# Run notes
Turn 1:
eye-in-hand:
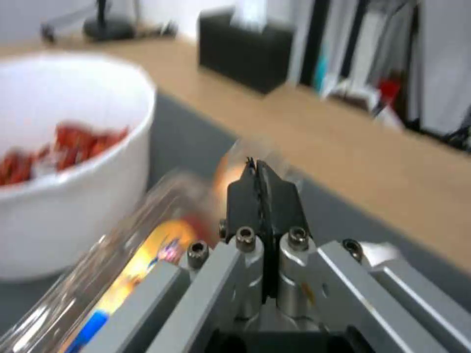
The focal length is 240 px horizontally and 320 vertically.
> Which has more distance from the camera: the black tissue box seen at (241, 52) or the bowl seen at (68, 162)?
The black tissue box lies farther out.
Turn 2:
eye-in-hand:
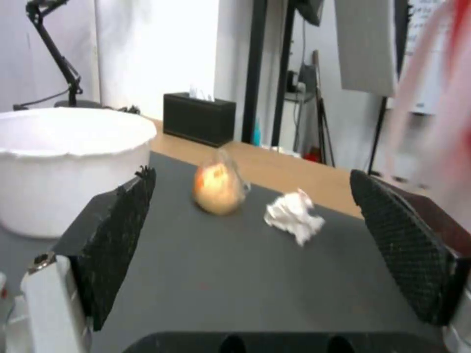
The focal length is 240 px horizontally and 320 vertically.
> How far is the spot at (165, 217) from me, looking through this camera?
Depth: 37.5 centimeters.
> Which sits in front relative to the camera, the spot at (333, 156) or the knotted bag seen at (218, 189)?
Looks like the knotted bag seen at (218, 189).
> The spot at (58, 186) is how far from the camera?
The depth is 27.3 centimeters.
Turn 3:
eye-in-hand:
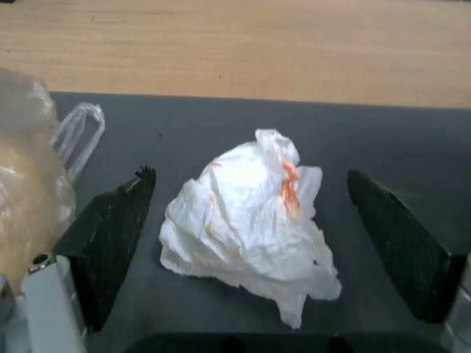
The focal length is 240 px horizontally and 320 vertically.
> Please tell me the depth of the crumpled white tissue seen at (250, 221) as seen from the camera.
Roughly 9.3 centimeters.
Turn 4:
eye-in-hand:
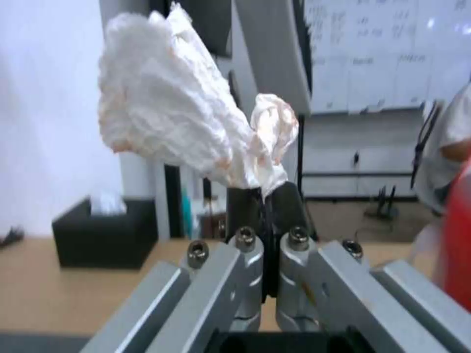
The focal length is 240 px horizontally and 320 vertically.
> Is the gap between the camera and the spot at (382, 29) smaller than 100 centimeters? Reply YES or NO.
NO
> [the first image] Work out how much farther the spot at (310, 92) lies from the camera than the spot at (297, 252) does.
About 48.7 centimeters further away.
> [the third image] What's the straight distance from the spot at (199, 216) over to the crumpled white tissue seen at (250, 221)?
Around 2.3 centimeters, point to point.
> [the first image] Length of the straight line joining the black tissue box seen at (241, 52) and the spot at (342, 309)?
The distance is about 53.9 centimeters.
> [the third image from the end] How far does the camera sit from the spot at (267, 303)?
Its depth is about 26.7 centimeters.
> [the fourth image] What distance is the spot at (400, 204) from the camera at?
The camera is 281.9 centimeters from the spot at (400, 204).
